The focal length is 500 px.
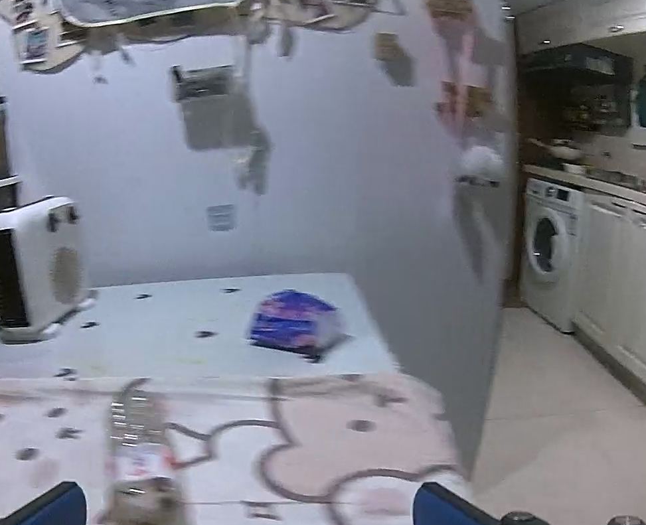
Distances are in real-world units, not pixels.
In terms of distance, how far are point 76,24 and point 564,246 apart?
101.38 inches

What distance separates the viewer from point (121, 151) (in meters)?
1.027

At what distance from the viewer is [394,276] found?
1153 millimetres

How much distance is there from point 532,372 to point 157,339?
6.515 feet

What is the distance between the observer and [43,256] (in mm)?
767

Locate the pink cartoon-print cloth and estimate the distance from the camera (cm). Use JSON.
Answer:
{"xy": [317, 458], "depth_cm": 46.0}

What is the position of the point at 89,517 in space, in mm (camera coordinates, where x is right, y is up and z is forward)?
(-206, -221, 360)

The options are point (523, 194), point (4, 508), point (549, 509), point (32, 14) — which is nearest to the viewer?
point (4, 508)

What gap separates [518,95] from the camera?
10.273 feet

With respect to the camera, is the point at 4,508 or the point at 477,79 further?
the point at 477,79

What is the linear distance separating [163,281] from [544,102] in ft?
10.096

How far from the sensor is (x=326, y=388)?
0.581 meters

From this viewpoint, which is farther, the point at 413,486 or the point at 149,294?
the point at 149,294

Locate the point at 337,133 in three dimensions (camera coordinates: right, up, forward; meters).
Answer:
(0.037, 0.283, 1.062)

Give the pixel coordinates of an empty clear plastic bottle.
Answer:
(145, 485)

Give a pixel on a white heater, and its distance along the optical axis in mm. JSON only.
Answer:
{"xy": [38, 266], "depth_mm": 755}

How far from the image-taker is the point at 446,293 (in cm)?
117.3

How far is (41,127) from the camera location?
3.248 ft

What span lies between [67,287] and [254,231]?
1.399ft

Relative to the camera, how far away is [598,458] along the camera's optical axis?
1554 millimetres
